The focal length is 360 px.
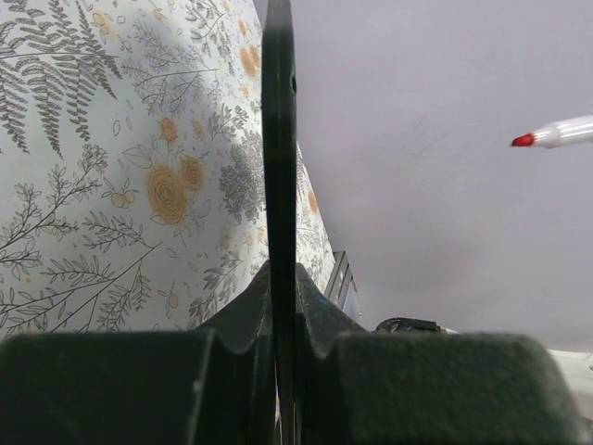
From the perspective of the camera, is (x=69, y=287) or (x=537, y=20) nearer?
(x=69, y=287)

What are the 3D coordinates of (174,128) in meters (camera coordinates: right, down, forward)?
(-0.093, -0.079, 0.294)

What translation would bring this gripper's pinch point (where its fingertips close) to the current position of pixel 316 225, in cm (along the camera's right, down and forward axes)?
(4.6, -1.8, 45.0)

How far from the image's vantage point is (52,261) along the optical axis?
0.18 m

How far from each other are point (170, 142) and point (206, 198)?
5.6cm

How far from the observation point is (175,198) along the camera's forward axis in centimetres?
27.5

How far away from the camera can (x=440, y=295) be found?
2.293 ft

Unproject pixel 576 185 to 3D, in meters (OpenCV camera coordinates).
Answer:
(0.449, -0.062, 0.560)

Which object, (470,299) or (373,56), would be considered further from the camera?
(470,299)

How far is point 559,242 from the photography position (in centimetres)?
60.0

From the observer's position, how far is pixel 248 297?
0.342ft

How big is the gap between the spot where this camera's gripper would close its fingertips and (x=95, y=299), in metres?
0.11

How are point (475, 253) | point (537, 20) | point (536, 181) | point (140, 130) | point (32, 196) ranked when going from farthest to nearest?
point (475, 253) > point (536, 181) > point (537, 20) > point (140, 130) > point (32, 196)

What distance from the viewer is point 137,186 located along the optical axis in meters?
0.24

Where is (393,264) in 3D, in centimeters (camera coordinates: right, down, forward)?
(20.1, 7.5, 70.0)

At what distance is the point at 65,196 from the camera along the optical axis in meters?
0.19

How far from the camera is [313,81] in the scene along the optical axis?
0.61m

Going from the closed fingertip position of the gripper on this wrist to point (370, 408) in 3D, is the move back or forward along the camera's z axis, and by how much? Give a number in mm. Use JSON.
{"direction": "back", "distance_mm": 116}

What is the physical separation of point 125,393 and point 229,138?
0.37m

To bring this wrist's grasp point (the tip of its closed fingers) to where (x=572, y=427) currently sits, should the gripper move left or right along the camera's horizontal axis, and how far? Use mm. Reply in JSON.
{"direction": "right", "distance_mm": 24}

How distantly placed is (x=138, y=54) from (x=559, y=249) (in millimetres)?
681

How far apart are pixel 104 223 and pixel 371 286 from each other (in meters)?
0.60

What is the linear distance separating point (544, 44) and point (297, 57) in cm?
35.9

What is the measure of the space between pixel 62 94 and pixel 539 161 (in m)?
0.63

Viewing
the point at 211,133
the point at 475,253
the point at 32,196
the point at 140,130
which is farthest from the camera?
the point at 475,253

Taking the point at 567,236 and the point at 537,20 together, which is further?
the point at 567,236

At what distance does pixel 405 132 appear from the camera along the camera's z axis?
23.55 inches
